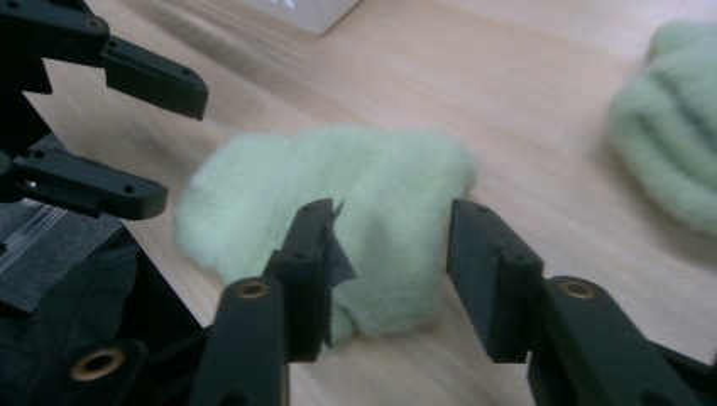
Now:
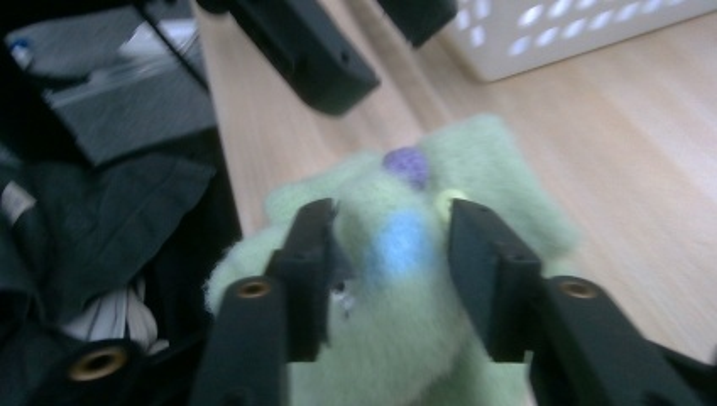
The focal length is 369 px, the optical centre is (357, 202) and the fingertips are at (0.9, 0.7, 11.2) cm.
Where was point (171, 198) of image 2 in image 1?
[106, 293]
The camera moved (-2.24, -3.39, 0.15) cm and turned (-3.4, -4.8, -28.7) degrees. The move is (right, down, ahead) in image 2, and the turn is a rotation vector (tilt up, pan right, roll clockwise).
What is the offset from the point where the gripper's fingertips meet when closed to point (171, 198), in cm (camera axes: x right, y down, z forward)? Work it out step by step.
In image 1: (106, 293)
Lens distortion: small
With the camera's turn undone = (106, 293) rotated by (3.4, 4.8, 28.7) degrees = (142, 150)
Parallax in y = 150 - 198 = -48 px
Pixels from centre = 150 - 202 = -52 px
Depth = (focal length * move down - pixels from centre * move ahead) / parallax = (369 * (-3.39) - (-52) * 0.15) / (-48) = (-1250.91 - (-7.8)) / (-48) = -1243.11 / (-48) = 25.9 cm
Right of the camera = (x - centre x) * depth / focal length = (171 - 357) * 25.9 / 369 = -13.1 cm
Down from the camera = (y - centre y) * depth / focal length = (198 - 202) * 25.9 / 369 = -0.3 cm
Offset = (right, down, depth) - fingertips = (-13.1, -0.3, 25.9) - (0.9, 0.7, 11.2) = (-14.0, -1.0, 14.7) cm
Between the fingers? no
